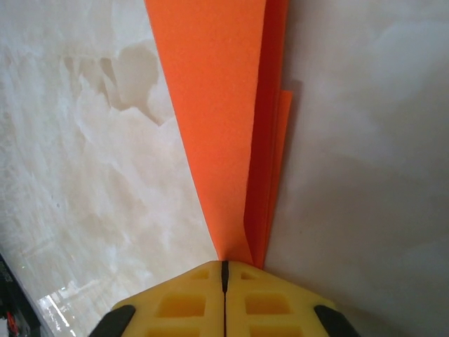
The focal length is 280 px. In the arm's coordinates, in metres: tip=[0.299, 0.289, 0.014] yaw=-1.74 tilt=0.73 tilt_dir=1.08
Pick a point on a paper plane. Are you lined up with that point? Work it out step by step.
Paper plane: pixel (224, 105)
Spot straight below the gripper: (233, 270)
Offset right in the picture ~ 0.007 m, ignoring height (the point only appears left of the landing spot because of the viewpoint)
Offset up in the picture ~ 0.056 m
Picture right, in the arm's axes = (cos(yaw), sin(yaw)) = (cos(-1.74), sin(-1.74)) = (-0.168, -0.986)
Picture up, in the arm's axes = (-sin(yaw), cos(yaw)) = (0.986, -0.168)
Move = offset right * picture right + offset up * picture up = 0.007 * (-0.168, -0.986) + 0.056 * (0.986, -0.168) = (0.054, -0.016) m
Goal = tip + move = (0.299, 0.289) + (0.054, -0.016) = (0.353, 0.273) m
Length of the move = sqrt(0.054**2 + (-0.016)**2) = 0.056 m
Lined up (within 0.02 m)? 0.056 >= 0.02, so no
